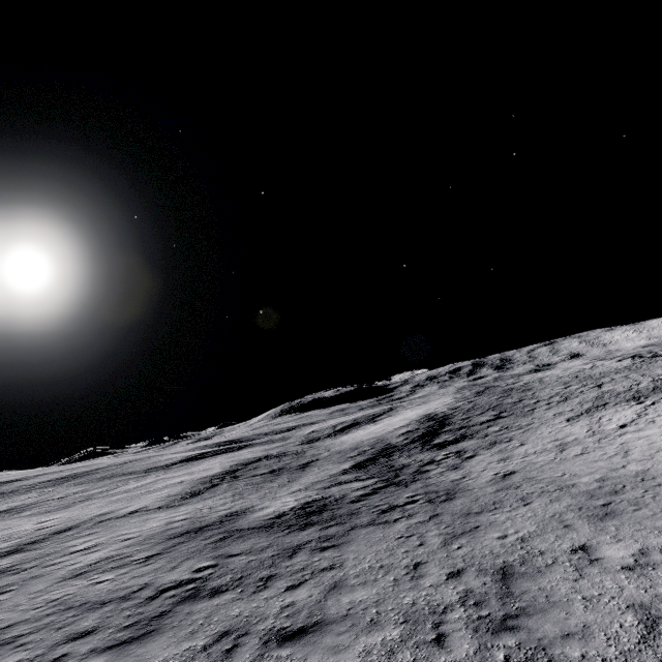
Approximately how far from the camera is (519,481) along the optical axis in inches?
556

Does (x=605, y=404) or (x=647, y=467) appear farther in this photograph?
(x=605, y=404)

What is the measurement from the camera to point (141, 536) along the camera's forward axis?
15.5 metres

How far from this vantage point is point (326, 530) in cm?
1246

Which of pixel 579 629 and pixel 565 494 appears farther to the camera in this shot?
pixel 565 494

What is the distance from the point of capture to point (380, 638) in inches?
250

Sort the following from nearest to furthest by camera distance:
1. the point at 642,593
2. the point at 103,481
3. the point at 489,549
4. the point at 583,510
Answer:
the point at 642,593 → the point at 489,549 → the point at 583,510 → the point at 103,481

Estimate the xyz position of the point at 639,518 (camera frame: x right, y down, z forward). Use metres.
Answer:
(8.50, 5.17, 9.12)

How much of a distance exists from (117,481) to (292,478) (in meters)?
28.5

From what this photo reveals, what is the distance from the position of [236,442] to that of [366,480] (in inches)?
2655

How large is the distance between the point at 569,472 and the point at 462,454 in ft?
23.6

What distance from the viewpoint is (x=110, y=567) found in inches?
481

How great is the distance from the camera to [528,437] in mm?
21203

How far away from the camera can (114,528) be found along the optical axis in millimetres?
18141

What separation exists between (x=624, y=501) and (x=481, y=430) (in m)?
15.4

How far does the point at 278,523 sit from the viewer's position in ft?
46.1

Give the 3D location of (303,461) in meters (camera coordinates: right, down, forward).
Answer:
(-2.35, 11.20, 28.33)

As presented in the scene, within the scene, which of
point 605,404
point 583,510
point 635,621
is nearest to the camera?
point 635,621

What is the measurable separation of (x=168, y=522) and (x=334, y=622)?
44.6ft

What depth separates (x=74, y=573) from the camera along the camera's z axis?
1226cm

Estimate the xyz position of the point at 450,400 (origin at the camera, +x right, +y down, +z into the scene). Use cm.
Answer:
(1614, 943, 4472)

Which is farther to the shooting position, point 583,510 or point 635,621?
point 583,510

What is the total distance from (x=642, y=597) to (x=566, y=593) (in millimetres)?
1242
